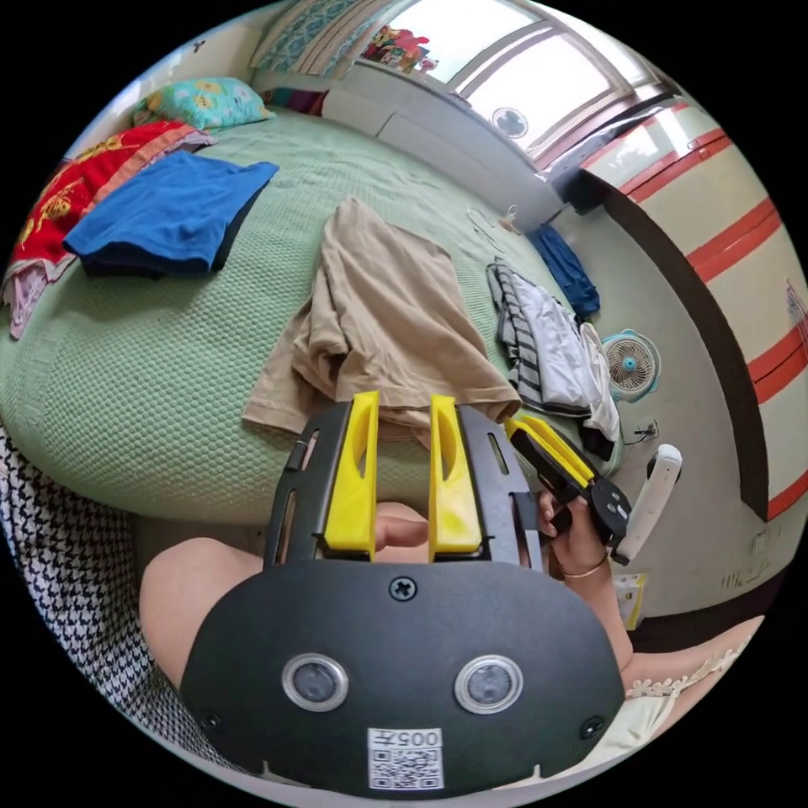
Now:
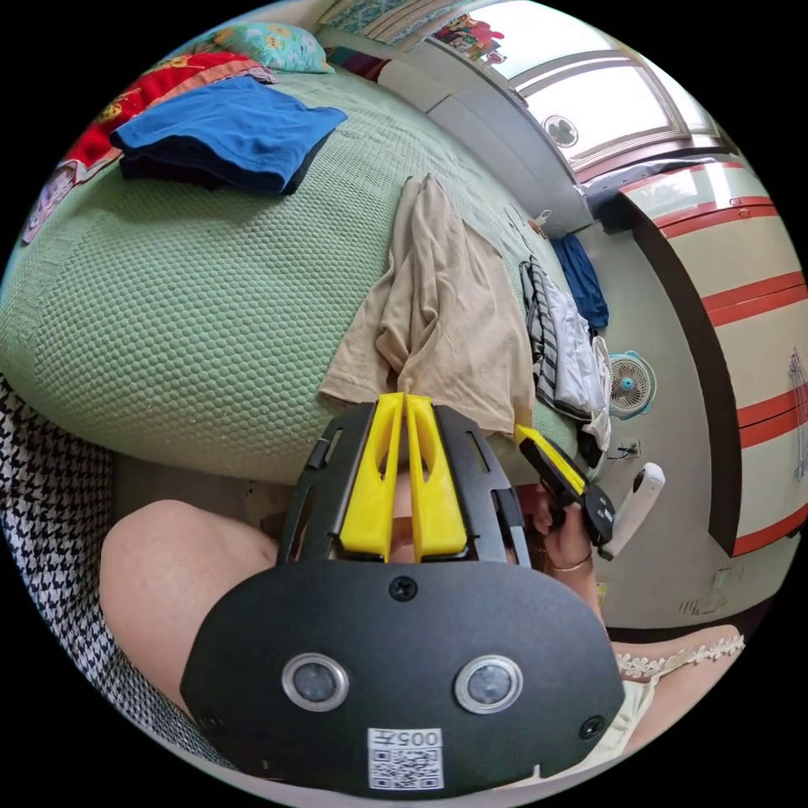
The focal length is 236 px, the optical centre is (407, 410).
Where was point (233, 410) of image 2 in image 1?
[196, 471]
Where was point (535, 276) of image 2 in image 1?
[502, 277]
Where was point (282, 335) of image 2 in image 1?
[225, 402]
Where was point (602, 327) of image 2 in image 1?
[594, 311]
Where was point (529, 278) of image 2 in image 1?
[497, 280]
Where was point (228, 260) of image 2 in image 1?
[176, 344]
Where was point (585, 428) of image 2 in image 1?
[586, 424]
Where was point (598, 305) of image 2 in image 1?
[587, 290]
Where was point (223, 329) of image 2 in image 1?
[178, 406]
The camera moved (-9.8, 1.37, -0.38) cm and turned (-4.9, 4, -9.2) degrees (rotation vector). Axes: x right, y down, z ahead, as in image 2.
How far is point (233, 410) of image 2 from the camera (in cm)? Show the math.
In image 1: (196, 471)
Lens distortion: too large to triangulate
Depth ≈ 19.1 cm
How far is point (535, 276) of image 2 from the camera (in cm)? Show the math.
In image 1: (502, 277)
Lens distortion: too large to triangulate
Depth ≈ 64.3 cm
